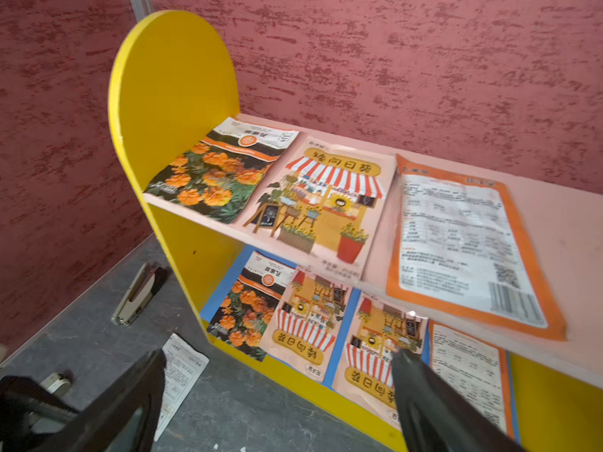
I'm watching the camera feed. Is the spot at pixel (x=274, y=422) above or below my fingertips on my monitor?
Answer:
below
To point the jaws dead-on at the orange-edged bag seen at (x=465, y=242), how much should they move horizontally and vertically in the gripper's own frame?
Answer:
right by 16.0 cm, down by 2.2 cm
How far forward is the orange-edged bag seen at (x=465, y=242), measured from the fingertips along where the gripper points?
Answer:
12.2 cm
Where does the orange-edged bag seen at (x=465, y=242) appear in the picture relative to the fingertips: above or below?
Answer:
above
